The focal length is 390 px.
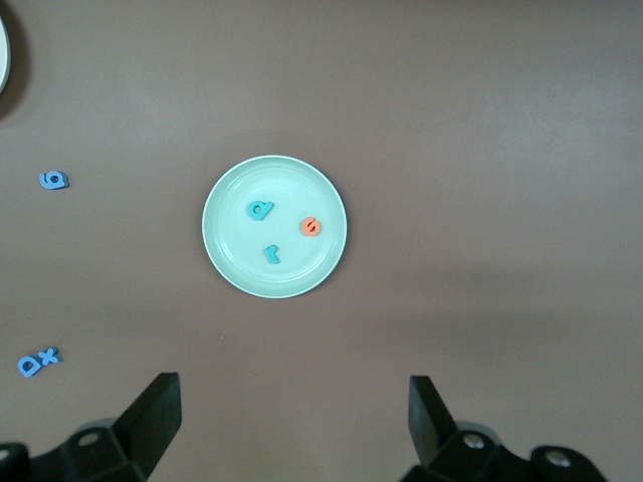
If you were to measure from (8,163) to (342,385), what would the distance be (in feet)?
1.904

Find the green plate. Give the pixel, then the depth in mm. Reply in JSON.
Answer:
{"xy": [239, 254], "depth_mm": 557}

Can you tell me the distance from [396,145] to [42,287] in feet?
1.835

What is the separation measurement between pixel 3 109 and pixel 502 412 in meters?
0.854

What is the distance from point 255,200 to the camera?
545 mm

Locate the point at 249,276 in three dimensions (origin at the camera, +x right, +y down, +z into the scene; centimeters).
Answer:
(-10.7, 4.9, 55.9)

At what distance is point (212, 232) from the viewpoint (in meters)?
0.542

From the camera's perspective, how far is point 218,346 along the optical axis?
1.931 ft

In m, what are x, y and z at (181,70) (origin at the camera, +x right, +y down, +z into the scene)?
(-0.194, -0.233, 0.523)

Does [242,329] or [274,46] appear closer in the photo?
[274,46]

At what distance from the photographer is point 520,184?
0.548 meters

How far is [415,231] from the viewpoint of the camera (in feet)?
1.835

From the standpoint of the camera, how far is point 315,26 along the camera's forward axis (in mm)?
514

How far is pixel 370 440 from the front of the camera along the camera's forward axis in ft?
2.012

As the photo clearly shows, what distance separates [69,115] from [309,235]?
14.61 inches

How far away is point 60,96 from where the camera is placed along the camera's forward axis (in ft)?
1.733

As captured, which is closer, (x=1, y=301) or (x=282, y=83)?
(x=282, y=83)

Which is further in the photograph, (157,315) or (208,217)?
(157,315)
